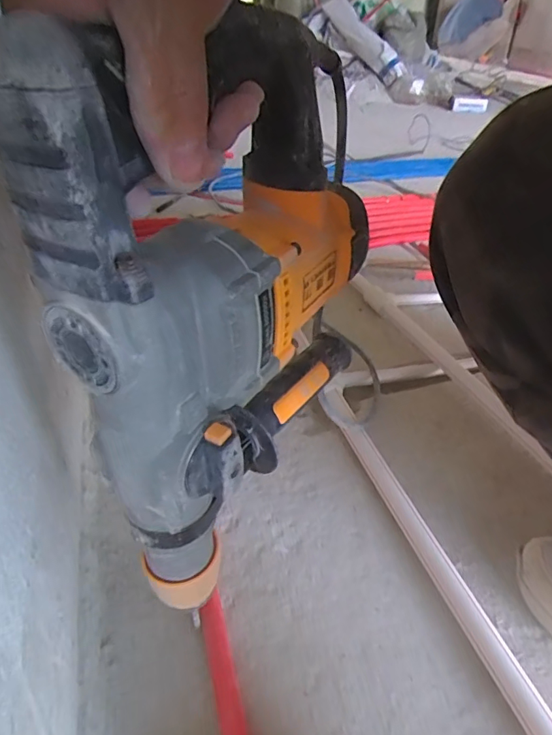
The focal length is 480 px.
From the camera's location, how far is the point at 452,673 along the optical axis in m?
0.416

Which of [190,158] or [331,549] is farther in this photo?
[331,549]

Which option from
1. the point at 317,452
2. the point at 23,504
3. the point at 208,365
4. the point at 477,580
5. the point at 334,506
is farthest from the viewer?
the point at 317,452

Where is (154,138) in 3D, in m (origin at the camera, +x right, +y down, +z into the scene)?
(-0.044, -0.084, 0.175)

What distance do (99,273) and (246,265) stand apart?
83 mm

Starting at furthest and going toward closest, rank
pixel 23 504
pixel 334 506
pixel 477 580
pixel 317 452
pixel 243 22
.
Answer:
pixel 317 452 > pixel 334 506 > pixel 477 580 > pixel 23 504 > pixel 243 22

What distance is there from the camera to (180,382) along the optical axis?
0.233m

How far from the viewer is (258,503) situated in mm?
544

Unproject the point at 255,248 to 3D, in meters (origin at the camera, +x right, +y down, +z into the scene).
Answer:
(-0.010, -0.063, 0.252)

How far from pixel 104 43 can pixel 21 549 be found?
0.927 feet

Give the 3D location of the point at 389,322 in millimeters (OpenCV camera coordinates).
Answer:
(207, -82, 869)

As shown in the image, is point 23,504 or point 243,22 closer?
point 243,22

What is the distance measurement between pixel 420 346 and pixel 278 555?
1.479 feet

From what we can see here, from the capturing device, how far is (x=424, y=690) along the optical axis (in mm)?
407

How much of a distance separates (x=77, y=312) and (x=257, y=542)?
384 mm

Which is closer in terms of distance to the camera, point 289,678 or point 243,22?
point 243,22

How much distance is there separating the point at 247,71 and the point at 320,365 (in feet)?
0.761

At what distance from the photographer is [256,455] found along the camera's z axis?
361 mm

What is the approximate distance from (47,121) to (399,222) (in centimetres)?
115.6

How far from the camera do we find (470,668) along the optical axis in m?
0.418

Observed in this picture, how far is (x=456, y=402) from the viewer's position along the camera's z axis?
0.707 m

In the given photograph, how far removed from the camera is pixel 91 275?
179mm

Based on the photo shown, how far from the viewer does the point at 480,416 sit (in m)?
0.680
